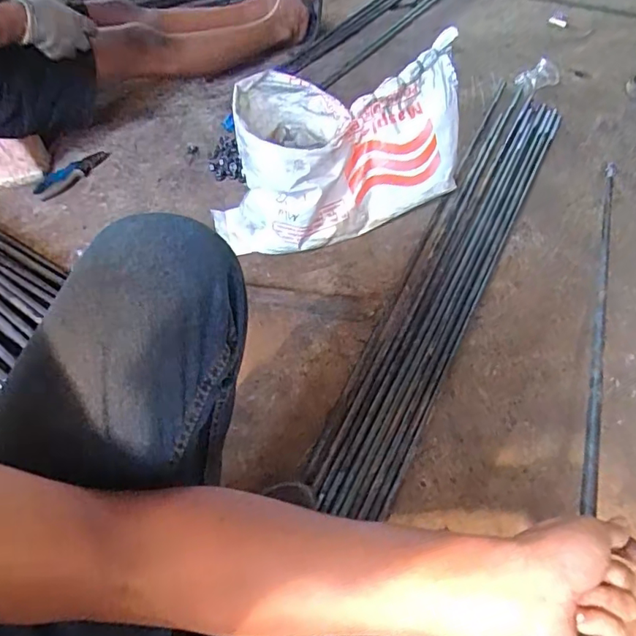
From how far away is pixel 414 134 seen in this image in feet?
3.04

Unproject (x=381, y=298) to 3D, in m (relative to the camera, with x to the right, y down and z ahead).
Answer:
(0.112, -0.034, 0.897)

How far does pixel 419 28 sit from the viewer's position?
1434 millimetres

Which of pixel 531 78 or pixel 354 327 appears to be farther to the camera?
pixel 531 78

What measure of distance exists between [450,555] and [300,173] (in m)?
0.65

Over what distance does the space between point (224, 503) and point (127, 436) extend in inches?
3.18

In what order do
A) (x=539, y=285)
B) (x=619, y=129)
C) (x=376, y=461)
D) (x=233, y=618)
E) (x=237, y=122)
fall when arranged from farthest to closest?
(x=619, y=129) > (x=539, y=285) > (x=237, y=122) > (x=376, y=461) > (x=233, y=618)

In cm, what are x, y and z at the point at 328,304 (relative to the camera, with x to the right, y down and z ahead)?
(1.9, -2.4, 90.2)

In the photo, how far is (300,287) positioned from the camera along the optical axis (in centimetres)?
92.4

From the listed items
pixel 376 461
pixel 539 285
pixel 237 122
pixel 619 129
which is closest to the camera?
pixel 376 461

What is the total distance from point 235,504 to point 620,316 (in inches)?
30.22

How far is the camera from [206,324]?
0.36 metres

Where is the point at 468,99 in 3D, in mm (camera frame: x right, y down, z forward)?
(354, -511, 1205)

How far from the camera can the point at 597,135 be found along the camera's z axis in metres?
1.13

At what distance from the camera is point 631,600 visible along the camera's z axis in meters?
0.33

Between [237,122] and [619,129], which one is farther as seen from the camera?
[619,129]

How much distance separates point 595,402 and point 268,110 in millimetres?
712

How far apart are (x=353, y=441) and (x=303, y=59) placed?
3.278 feet

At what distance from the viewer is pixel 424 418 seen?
764mm

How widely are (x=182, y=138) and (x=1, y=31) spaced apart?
410 mm

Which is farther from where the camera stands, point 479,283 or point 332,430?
point 479,283

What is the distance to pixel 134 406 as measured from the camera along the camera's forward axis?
34.0cm

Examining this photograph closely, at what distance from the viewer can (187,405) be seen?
0.36 m
